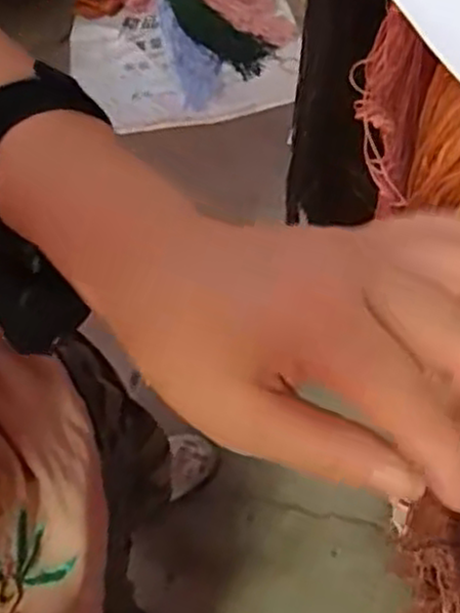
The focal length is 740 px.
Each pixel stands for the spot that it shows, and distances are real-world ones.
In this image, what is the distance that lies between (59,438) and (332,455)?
0.216 meters

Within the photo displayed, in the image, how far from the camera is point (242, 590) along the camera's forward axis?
114.9cm

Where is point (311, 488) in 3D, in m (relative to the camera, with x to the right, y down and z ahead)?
(0.131, 0.282, 1.189)

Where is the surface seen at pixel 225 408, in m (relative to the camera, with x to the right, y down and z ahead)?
(-0.001, 0.027, 0.207)

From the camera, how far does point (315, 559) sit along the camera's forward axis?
114.7 centimetres

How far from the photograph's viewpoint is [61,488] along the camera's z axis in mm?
371

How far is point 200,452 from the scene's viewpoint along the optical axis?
3.962 feet

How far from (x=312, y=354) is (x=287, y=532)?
3.410 feet

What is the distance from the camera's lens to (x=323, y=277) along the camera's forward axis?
0.192m

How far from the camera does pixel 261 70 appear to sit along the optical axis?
60.04 inches

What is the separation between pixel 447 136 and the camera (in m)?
0.264

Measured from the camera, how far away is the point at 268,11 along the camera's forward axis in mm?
1549

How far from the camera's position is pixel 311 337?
0.621 ft

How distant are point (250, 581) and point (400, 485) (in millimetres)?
1014

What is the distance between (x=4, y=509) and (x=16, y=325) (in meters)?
0.095

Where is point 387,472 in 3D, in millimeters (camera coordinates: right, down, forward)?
(43, 44, 204)

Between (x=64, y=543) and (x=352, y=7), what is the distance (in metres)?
0.379
